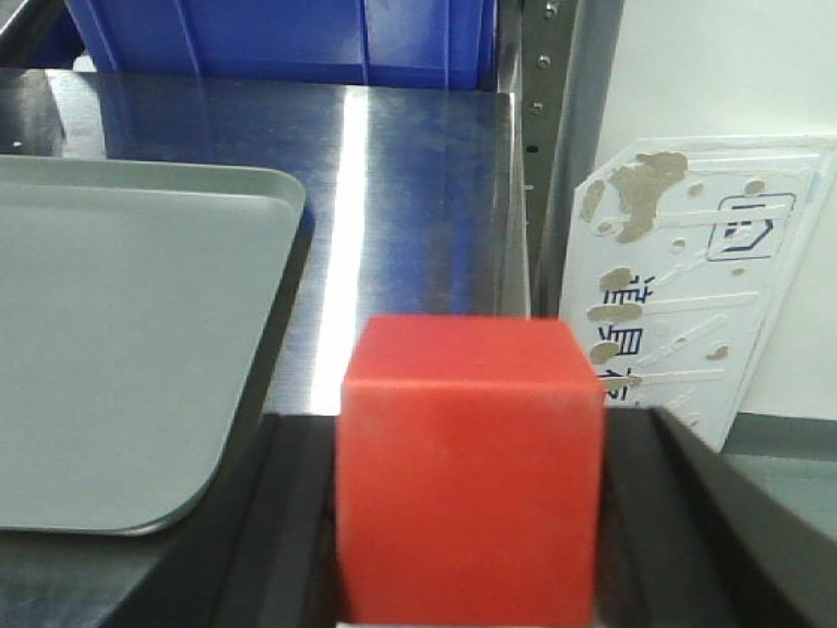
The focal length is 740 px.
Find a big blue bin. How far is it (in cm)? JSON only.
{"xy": [387, 8], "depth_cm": 53.6}
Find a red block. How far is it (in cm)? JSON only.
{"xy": [470, 443], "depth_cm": 9.1}
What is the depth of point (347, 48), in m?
0.563
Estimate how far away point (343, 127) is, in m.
0.530
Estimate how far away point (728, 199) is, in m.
0.884
